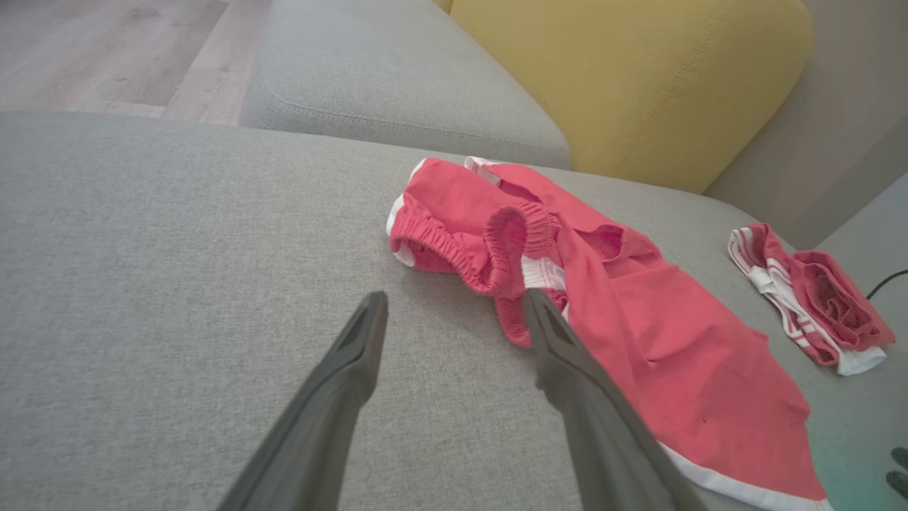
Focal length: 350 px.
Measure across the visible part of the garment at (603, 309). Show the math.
Actual size ≈ 34.4 cm
Edge pixels: (416, 168), (811, 465)
Size in the image = √((811 - 416)² + (465 - 168)²) = 494 px
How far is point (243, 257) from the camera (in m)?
0.208
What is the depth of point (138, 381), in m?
0.148
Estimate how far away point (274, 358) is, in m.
0.172
